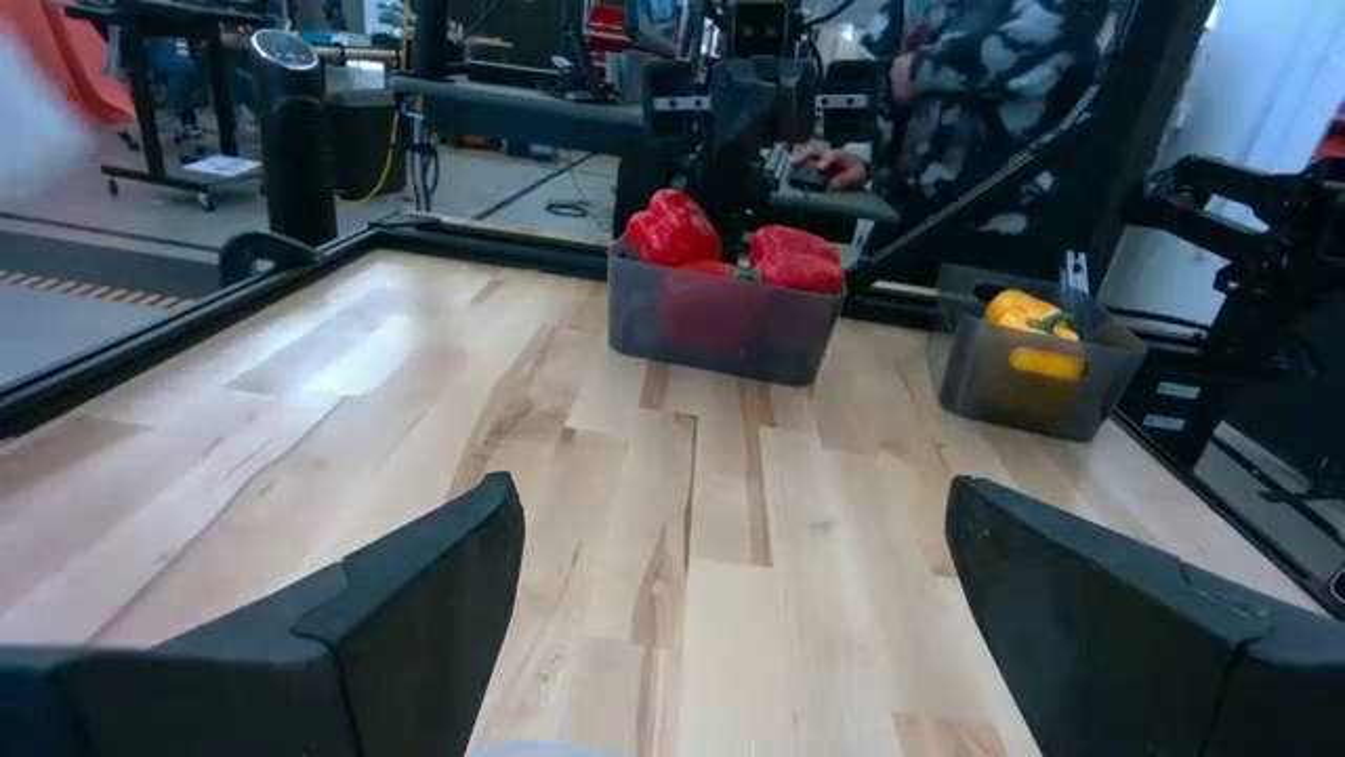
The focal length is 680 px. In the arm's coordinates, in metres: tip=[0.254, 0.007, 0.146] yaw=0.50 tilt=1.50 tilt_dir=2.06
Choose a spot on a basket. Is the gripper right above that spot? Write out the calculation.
Basket: at (723, 333)
Spot straight below the gripper: below the image
Offset right in the image ≈ 0.042 m
Offset up in the image ≈ 0.429 m
Image right, in the arm's axes = (cos(yaw), sin(yaw)) = (cos(0.50), sin(0.50)) = (0.878, 0.479)
Image up, in the arm's axes = (-sin(yaw), cos(yaw)) = (-0.479, 0.878)
Move = offset right × image right + offset up × image up = 0.042 × (0.878, 0.479) + 0.429 × (-0.479, 0.878) = (-0.169, 0.397) m
Goal = tip + move = (0.254, 0.007) + (-0.169, 0.397) = (0.085, 0.404) m
Length of the move = √((-0.169)² + 0.397²) = 0.431 m
Lined up (within 0.02 m)? 0.431 ≥ 0.02, so no
